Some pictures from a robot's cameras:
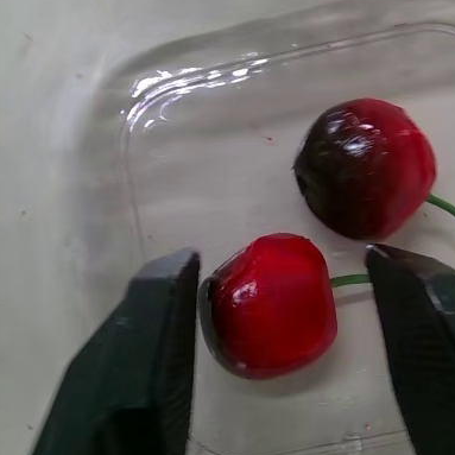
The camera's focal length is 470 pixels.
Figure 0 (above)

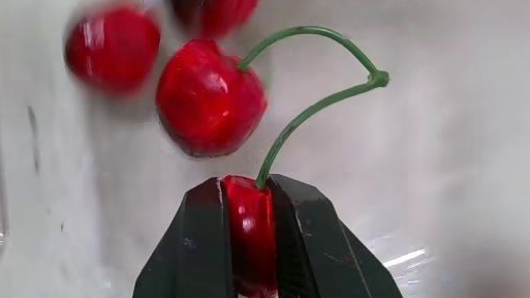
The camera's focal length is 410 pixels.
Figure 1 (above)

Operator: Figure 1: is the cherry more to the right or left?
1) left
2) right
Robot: 1)
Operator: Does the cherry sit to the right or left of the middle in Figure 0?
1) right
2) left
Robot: 1)
